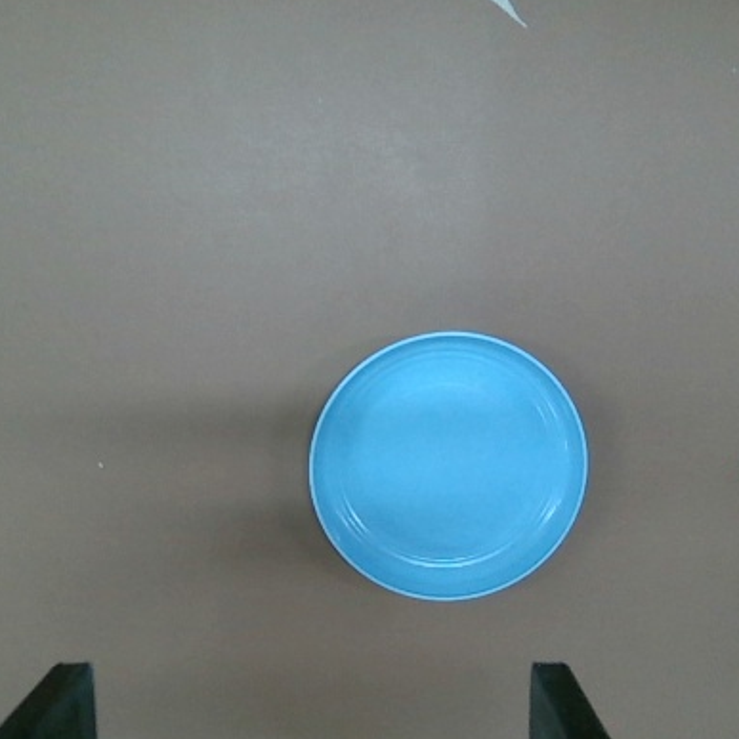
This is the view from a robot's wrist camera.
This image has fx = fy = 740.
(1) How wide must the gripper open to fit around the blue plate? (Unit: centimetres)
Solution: around 19.6 cm
